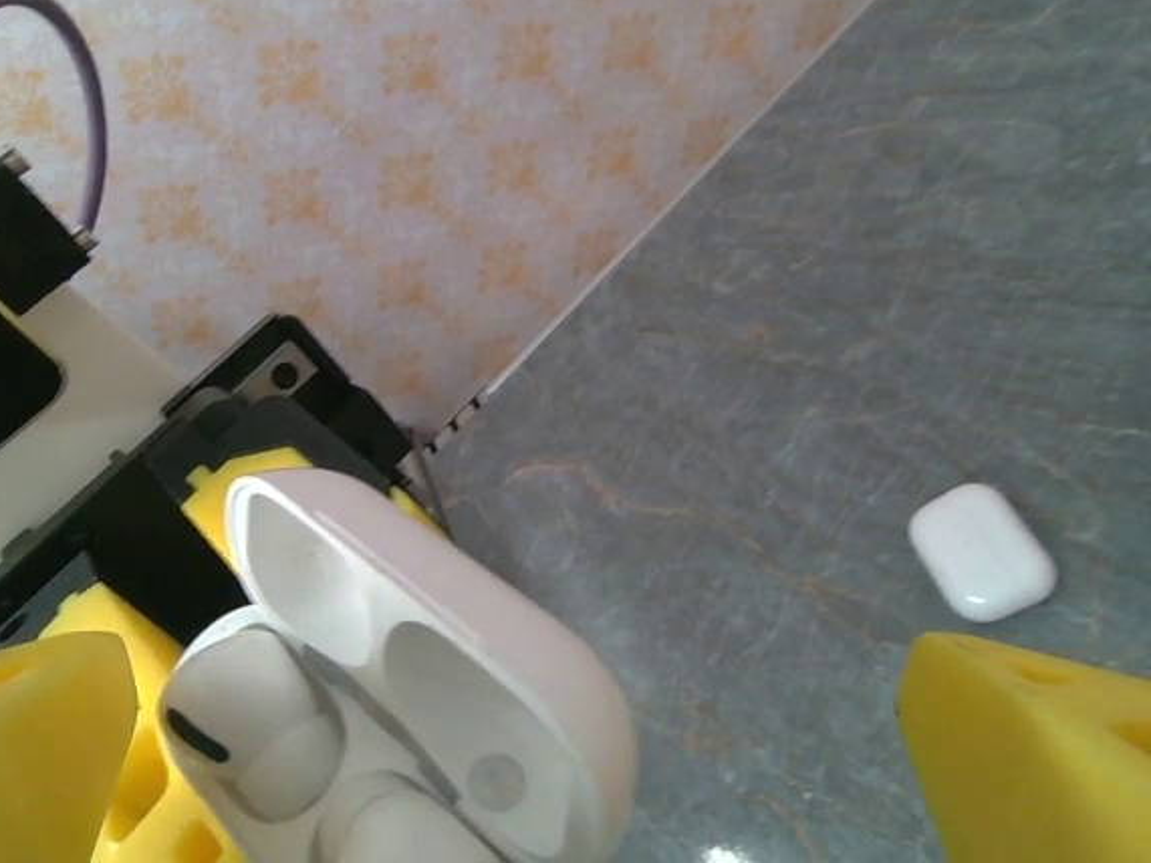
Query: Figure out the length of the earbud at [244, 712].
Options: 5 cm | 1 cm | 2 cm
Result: 2 cm
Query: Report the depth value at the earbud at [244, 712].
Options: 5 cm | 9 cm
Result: 9 cm
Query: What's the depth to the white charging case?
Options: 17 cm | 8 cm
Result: 8 cm
